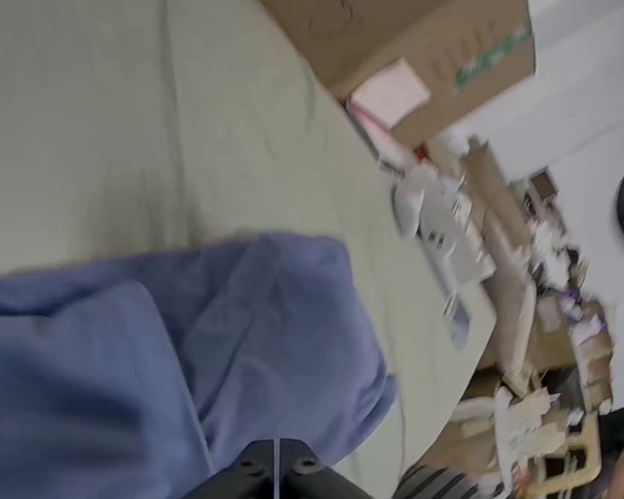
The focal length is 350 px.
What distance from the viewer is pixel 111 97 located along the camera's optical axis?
0.735 ft

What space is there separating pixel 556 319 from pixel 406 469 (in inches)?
57.94

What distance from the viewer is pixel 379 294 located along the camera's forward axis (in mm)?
404

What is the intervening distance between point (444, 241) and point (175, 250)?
0.552 metres

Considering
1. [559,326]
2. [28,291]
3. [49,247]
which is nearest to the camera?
[28,291]

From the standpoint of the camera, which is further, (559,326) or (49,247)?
(559,326)

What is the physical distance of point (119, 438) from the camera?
123 mm

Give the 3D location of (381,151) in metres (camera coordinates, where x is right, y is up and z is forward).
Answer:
(0.144, 0.203, 0.702)

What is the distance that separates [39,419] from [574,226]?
3228mm

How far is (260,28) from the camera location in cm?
58.7

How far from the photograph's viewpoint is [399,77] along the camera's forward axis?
70.3 centimetres

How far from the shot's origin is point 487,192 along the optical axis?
4.960 ft

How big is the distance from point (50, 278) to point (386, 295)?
35.5cm

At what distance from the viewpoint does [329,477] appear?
0.248 feet

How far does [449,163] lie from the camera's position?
4.258 feet

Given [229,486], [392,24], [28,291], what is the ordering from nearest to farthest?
1. [229,486]
2. [28,291]
3. [392,24]

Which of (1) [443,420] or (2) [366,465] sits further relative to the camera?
(1) [443,420]

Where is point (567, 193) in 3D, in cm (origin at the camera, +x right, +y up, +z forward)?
(207.7, 52.2, 239.7)

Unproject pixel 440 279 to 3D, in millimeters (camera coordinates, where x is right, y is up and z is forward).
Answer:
(240, -50, 632)

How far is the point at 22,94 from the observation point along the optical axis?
164 mm

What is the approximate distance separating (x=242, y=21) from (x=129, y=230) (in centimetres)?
52.3

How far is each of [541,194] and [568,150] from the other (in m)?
0.443
